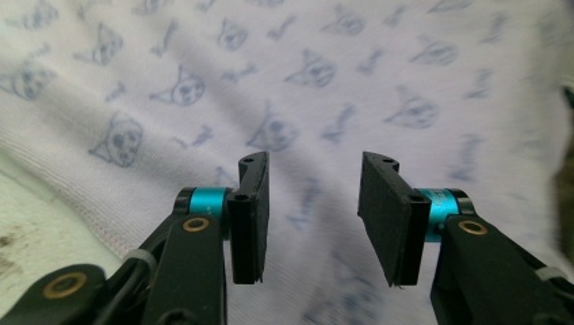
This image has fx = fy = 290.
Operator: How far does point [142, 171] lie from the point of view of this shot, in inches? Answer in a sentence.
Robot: The camera is separated from point [142, 171] by 5.5 inches.
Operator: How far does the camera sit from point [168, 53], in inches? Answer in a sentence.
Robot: The camera sees point [168, 53] at a depth of 7.2 inches.
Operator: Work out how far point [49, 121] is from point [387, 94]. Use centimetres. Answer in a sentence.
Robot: The estimated distance from point [387, 94] to point [49, 121] is 18.8 centimetres.
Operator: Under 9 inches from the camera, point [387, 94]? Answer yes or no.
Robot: Yes.
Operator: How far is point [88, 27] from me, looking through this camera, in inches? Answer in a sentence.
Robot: The distance from the camera to point [88, 27] is 7.5 inches.
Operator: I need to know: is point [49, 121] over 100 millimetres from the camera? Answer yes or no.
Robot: Yes.
